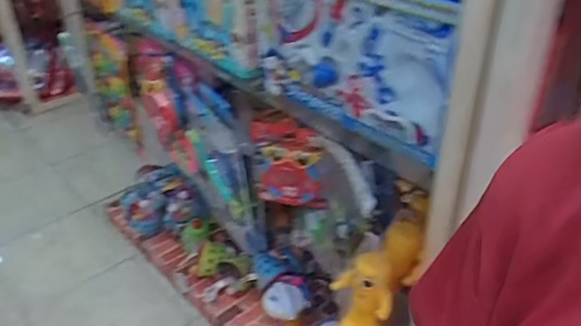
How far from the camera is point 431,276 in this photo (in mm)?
397

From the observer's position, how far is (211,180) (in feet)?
4.64

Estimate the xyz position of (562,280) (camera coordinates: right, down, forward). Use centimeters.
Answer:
(11.5, 5.0, 23.8)

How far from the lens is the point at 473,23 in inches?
25.43

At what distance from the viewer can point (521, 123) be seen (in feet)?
2.29

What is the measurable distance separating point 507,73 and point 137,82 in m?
1.17

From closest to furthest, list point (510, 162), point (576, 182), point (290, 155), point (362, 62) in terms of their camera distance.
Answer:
point (576, 182) < point (510, 162) < point (362, 62) < point (290, 155)

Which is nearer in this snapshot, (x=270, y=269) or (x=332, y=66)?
(x=332, y=66)

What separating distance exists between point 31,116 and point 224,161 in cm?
177.9

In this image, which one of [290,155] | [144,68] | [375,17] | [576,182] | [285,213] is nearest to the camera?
[576,182]

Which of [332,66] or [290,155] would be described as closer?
[332,66]

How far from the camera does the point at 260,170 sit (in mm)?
1252

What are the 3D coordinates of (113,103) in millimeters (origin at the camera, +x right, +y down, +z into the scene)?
(-545, -183, 1732)

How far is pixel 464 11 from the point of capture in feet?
2.12

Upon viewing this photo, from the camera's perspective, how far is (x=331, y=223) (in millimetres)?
1144

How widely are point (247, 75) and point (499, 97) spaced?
1.945 ft

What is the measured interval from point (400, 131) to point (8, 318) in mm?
1504

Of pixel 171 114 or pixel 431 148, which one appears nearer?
pixel 431 148

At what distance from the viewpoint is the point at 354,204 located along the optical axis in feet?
3.62

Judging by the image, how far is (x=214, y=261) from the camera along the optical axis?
5.715 feet

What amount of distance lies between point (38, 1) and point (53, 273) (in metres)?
1.25

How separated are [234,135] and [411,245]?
464 millimetres

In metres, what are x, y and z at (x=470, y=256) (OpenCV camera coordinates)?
(0.094, 0.049, 0.295)
